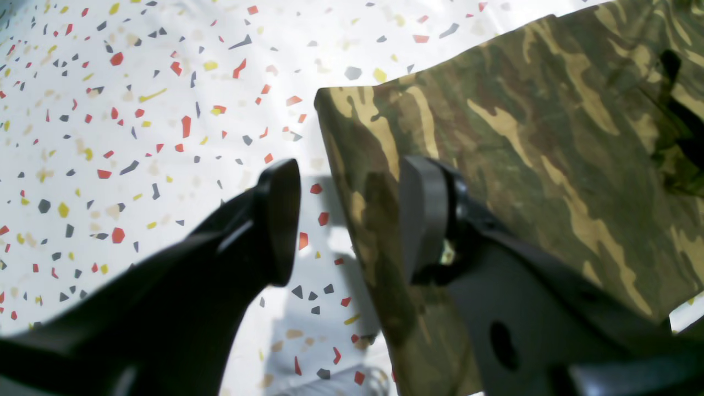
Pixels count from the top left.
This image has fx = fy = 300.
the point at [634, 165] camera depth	19 centimeters
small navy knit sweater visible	false
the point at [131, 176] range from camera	26 centimeters
